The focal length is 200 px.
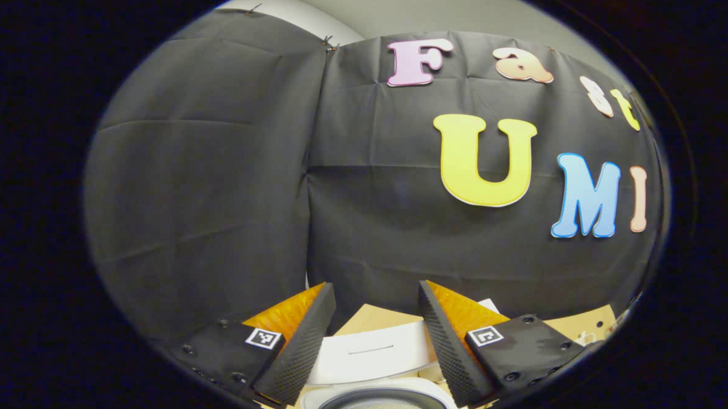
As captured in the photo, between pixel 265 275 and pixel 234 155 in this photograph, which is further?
pixel 265 275

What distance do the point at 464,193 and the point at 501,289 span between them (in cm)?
41.9

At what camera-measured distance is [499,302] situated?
50.0cm

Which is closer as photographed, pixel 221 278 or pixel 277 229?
pixel 221 278

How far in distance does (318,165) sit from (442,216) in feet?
1.696

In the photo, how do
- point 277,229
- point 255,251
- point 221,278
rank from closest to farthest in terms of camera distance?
1. point 221,278
2. point 255,251
3. point 277,229

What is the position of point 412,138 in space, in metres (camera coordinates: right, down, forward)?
(0.163, -0.258, 0.620)

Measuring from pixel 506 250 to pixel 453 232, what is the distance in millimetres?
205

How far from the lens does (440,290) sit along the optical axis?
0.128 m

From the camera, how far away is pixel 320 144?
2.468ft

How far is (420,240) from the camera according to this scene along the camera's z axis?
622 mm

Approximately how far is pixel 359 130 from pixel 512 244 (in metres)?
0.717

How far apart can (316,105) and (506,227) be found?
0.926 metres

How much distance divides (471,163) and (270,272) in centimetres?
81.9

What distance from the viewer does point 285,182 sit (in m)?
0.685

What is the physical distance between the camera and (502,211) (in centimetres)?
50.5

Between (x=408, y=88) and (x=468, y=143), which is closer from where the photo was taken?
(x=468, y=143)

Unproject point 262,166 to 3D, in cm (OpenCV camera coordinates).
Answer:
(-34.9, -14.6, 59.7)

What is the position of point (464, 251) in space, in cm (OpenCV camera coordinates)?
(32.5, 17.5, 56.3)

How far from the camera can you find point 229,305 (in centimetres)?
47.2

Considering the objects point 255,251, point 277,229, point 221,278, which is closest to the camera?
point 221,278

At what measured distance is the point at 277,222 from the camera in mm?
662

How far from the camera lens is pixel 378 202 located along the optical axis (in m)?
0.674
